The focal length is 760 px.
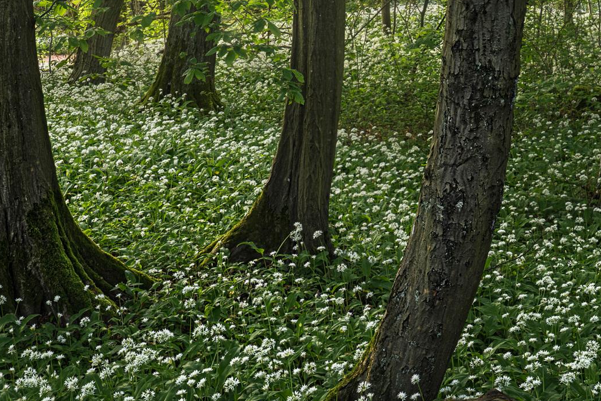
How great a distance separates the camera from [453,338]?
4.10m

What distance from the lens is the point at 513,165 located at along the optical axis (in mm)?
9663

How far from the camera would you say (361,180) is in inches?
350

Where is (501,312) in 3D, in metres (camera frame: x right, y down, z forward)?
(1.53, 0.85, 5.73)

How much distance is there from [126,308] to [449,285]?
2.95 meters

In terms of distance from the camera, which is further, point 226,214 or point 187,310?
point 226,214

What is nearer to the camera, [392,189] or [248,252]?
[248,252]

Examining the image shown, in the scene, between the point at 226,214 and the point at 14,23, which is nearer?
the point at 14,23

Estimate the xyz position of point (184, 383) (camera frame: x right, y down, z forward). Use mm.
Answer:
(-694, 1109, 4760)

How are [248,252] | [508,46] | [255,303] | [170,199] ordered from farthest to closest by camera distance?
[170,199]
[248,252]
[255,303]
[508,46]

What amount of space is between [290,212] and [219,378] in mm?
2418

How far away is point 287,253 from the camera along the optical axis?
6865mm

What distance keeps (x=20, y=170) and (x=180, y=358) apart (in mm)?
2002

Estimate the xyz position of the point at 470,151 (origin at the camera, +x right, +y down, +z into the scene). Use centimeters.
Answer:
(86, -25, 378)

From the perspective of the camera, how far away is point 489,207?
3866 mm

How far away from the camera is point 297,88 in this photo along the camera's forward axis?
21.1 ft

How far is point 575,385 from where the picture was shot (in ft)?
14.8

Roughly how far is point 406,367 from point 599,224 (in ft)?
15.0

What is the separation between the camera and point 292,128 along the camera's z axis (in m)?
6.84

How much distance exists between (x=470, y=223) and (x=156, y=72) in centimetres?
1165

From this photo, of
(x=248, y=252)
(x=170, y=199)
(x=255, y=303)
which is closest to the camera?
(x=255, y=303)

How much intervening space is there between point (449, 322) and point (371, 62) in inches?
433

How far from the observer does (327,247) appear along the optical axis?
271 inches
